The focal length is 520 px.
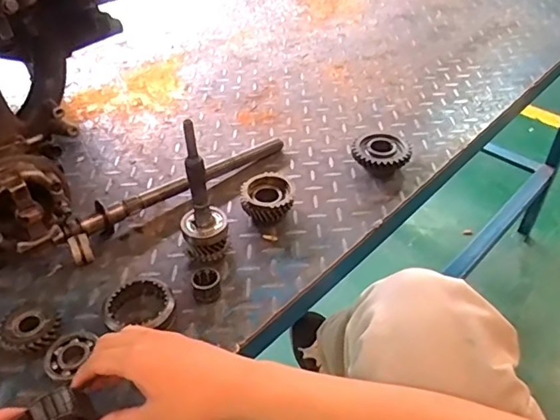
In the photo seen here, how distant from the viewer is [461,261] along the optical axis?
1.116m

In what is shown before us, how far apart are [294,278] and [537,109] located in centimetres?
152.4

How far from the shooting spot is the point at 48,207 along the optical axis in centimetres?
56.3

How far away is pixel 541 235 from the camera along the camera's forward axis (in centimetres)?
153.7

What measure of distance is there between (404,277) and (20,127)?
47.6 centimetres

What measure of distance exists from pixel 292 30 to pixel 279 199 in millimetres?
535

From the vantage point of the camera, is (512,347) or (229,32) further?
(229,32)

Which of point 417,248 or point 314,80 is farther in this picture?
point 417,248

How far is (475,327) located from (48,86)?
0.556 meters

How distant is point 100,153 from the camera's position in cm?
76.3

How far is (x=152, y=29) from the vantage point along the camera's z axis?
1052mm

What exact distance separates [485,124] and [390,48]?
288 mm

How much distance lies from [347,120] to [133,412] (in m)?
0.545

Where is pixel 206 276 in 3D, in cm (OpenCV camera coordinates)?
(-7.9, 7.1, 55.9)

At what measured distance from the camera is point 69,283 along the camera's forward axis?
1.899 ft

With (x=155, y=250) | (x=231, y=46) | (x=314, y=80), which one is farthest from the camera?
(x=231, y=46)

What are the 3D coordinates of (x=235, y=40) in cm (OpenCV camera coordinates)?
(-8.8, -33.3, 102.5)

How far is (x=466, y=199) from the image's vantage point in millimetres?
1651

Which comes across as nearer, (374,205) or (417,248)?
(374,205)

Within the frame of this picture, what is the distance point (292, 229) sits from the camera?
0.637 meters

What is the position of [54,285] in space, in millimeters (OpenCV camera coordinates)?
(-249, 83, 575)

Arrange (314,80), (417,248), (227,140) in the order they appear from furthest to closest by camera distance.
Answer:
(417,248), (314,80), (227,140)

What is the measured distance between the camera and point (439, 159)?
73.2cm
